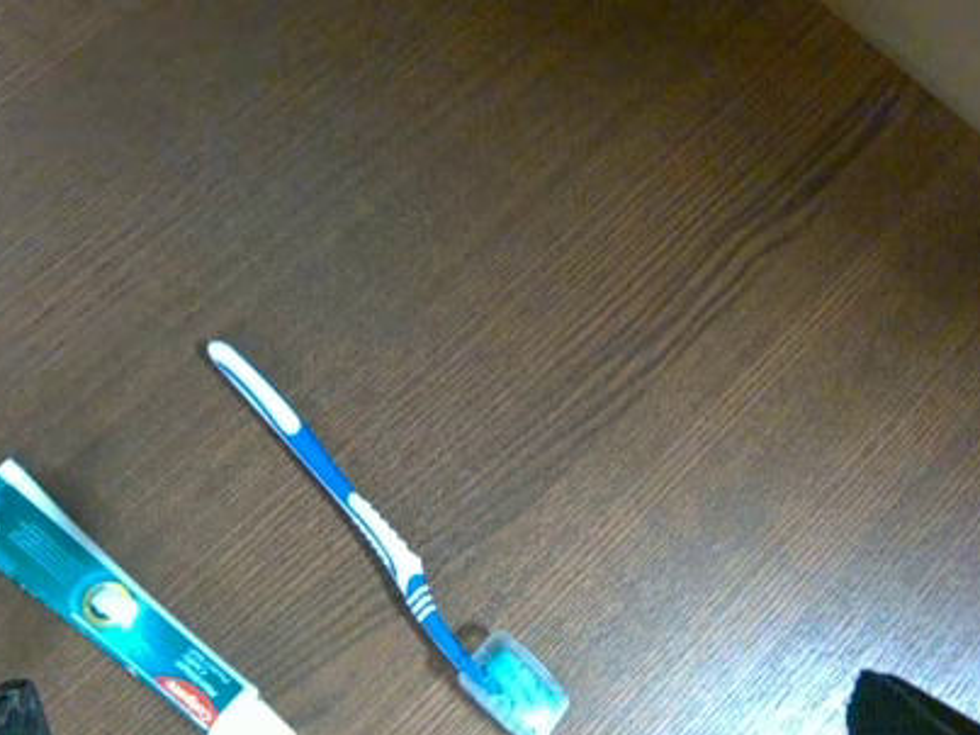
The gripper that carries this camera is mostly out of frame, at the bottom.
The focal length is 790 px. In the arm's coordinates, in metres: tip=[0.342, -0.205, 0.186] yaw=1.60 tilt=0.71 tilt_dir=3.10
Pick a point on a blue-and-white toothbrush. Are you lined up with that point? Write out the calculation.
Blue-and-white toothbrush: pixel (507, 680)
Where the gripper would land if lowered vertically: (394, 681)
Offset right in the picture ≈ 0.038 m
Offset up in the picture ≈ 0.001 m
Picture right, in the arm's axes = (cos(yaw), sin(yaw)) = (cos(1.60), sin(1.60)) = (-0.029, 1.000)
Picture up, in the arm's axes = (-sin(yaw), cos(yaw)) = (-1.000, -0.029)
Move = offset right × picture right + offset up × picture up = 0.038 × (-0.029, 1.000) + 0.001 × (-1.000, -0.029) = (-0.002, 0.038) m
Target = tip + move = (0.342, -0.205) + (-0.002, 0.038) = (0.340, -0.167) m
Distance to move = √((-0.002)² + 0.038²) = 0.038 m
Lined up (within 0.02 m)? 0.038 ≥ 0.02, so no
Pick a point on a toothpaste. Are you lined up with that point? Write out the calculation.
Toothpaste: pixel (8, 522)
Where the gripper would land if lowered vertically: (394, 681)
Offset right in the picture ≈ -0.138 m
Offset up in the picture ≈ 0.054 m
Picture right, in the arm's axes = (cos(yaw), sin(yaw)) = (cos(1.60), sin(1.60)) = (-0.029, 1.000)
Picture up, in the arm's axes = (-sin(yaw), cos(yaw)) = (-1.000, -0.029)
Move = offset right × picture right + offset up × picture up = -0.138 × (-0.029, 1.000) + 0.054 × (-1.000, -0.029) = (-0.050, -0.140) m
Target = tip + move = (0.342, -0.205) + (-0.050, -0.140) = (0.292, -0.345) m
Distance to move = √((-0.050)² + (-0.140)²) = 0.149 m
Lined up (within 0.02 m)? 0.149 ≥ 0.02, so no
